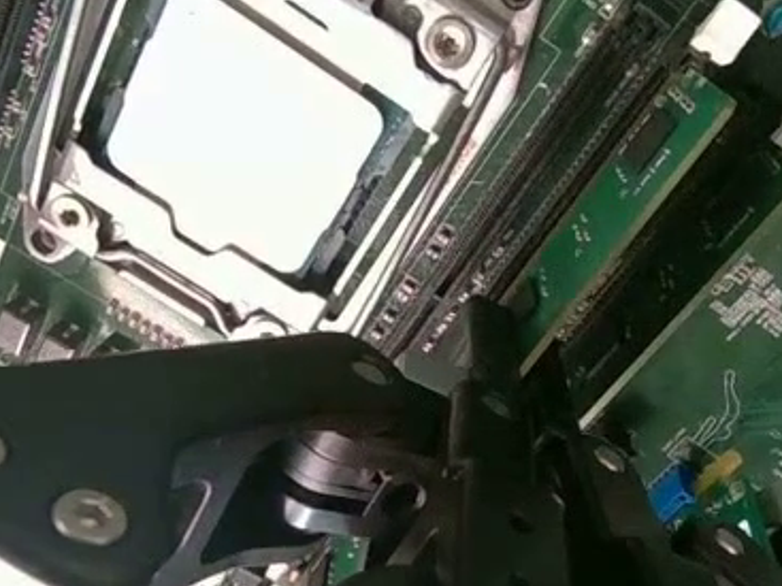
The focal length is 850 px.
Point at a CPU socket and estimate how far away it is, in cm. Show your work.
Pixel: (275, 96)
Edges: (65, 43), (459, 176)
Size in the image = sqrt((459 - 65)**2 + (176 - 43)**2) = 416 px
True size ~ 7.7 cm
Depth = focal length * true size / size in the image = 850 * 7.7 / 416 = 15.7 cm
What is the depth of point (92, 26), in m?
0.152
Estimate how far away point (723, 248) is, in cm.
13.6
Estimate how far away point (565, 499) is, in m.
0.122
